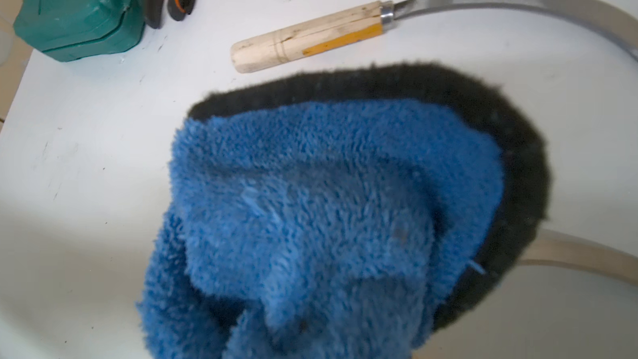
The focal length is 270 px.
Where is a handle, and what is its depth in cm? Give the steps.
Position in the image: (349, 26)
Edges: (232, 61), (392, 13)
Size in pixels = √((392 − 232)² + (61 − 13)²) = 167 px
Actual size ≈ 13.7 cm
Depth = focal length × actual size / size in pixels = 270 × 13.7 / 167 = 22.1 cm
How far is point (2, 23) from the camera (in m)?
0.46
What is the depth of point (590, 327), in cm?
13.4
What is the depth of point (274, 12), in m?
0.26
